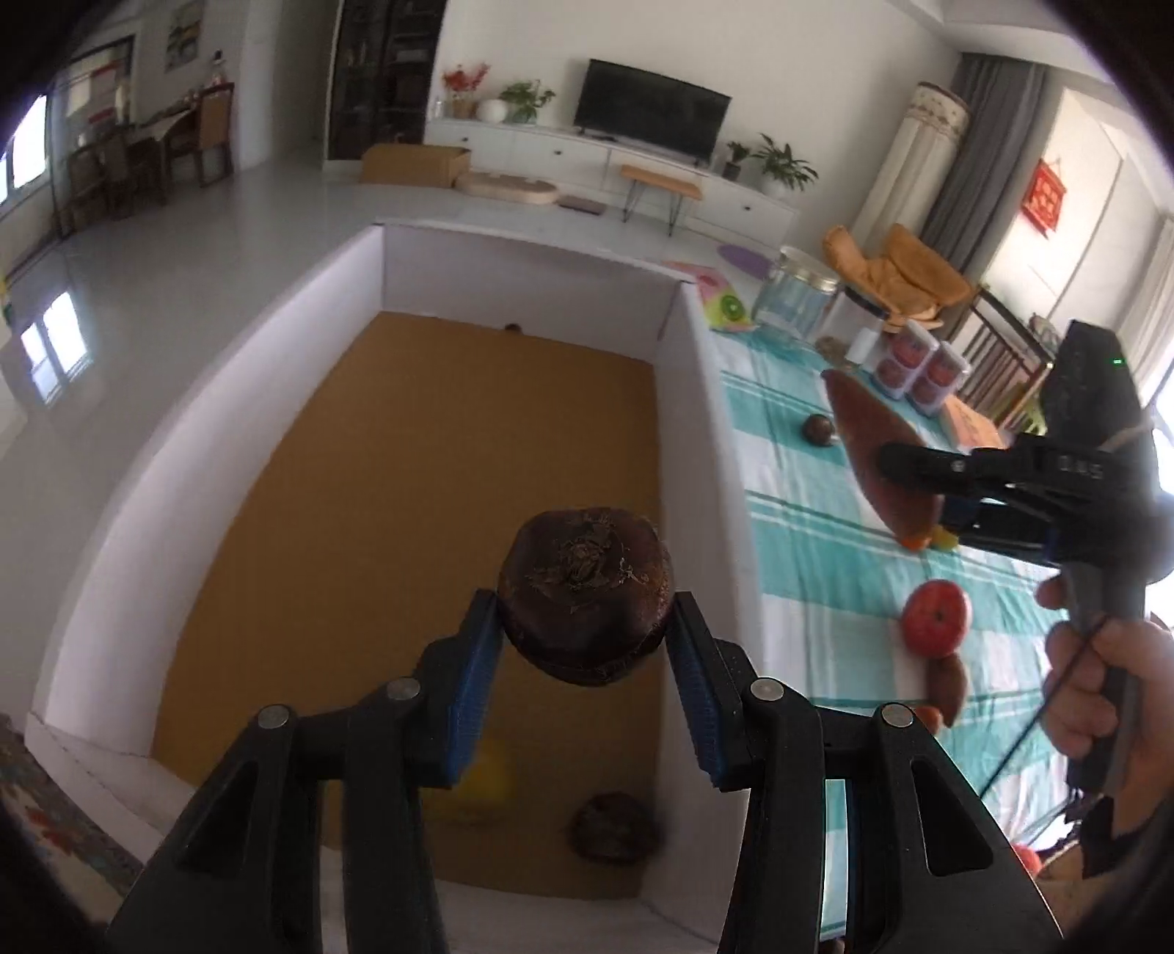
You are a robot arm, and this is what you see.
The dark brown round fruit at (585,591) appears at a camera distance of 10.7 cm.
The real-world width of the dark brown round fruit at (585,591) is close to 4.3 cm.
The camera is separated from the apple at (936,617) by 27.0 cm.
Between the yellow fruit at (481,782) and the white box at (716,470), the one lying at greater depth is the white box.
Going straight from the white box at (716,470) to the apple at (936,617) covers 24.6 cm.
